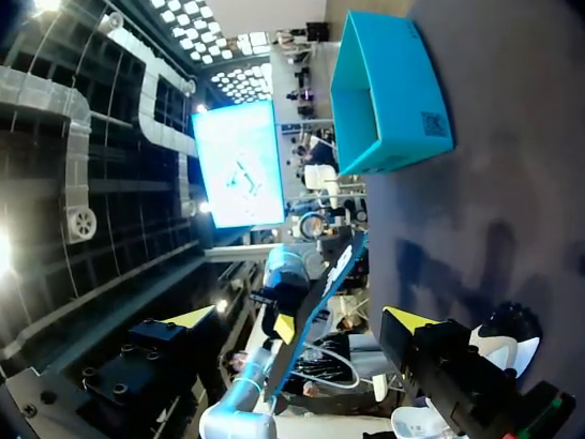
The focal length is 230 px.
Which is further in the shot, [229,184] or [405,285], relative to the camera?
[229,184]

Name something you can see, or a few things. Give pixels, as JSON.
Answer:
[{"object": "insole", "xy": [317, 287]}]

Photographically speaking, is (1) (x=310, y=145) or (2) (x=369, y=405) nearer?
(2) (x=369, y=405)

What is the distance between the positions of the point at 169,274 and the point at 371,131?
5750mm

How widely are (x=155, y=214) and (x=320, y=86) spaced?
5.414m

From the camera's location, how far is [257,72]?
636.0 centimetres

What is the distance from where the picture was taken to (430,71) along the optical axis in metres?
0.283

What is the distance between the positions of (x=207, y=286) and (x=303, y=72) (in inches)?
289.85

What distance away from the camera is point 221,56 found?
18.718 ft

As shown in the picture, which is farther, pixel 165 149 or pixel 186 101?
pixel 186 101

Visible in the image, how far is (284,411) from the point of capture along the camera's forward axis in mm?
2273

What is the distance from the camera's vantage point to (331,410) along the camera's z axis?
2189 mm

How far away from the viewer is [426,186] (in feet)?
1.337

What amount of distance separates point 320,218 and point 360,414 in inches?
116.16

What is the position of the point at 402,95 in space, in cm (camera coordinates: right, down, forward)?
(17.1, -19.8, 28.8)

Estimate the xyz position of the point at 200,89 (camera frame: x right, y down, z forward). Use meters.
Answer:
(-3.135, -4.442, 6.302)

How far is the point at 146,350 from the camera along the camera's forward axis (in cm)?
6.2

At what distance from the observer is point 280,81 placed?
20.843 ft
